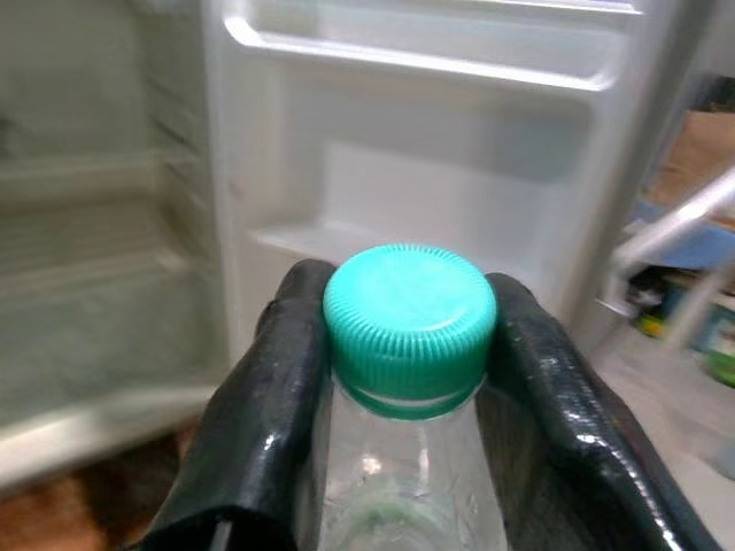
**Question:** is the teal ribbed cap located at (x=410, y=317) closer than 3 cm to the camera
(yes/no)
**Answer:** no

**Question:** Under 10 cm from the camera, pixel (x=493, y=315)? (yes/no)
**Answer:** yes

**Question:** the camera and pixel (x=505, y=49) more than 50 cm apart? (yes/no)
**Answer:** no

